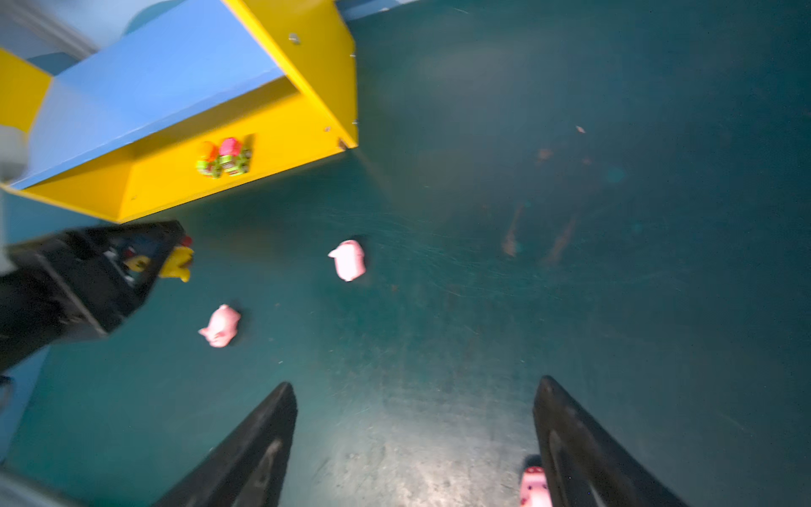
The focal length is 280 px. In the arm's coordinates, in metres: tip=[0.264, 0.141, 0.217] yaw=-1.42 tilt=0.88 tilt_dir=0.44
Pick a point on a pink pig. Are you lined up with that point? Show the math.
Pink pig: pixel (221, 330)
Where the gripper would land if it went straight down: (474, 363)
Gap right in the picture ≈ -0.318 m
Gap up in the picture ≈ 0.036 m
Picture right, in the arm's axes = (cos(yaw), sin(yaw)) = (cos(-1.42), sin(-1.42)) = (0.150, -0.989)
Picture up, in the arm's axes = (-sin(yaw), cos(yaw)) = (0.989, 0.150)
Move = gap right × picture right + gap up × picture up = -0.318 × (0.150, -0.989) + 0.036 × (0.989, 0.150) = (-0.012, 0.320) m
Target = tip + move = (0.264, 0.141) + (-0.012, 0.320) = (0.252, 0.461) m
Length of the move = √((-0.012)² + 0.320²) = 0.320 m
Lined up (within 0.02 m)? 0.320 ≥ 0.02, so no
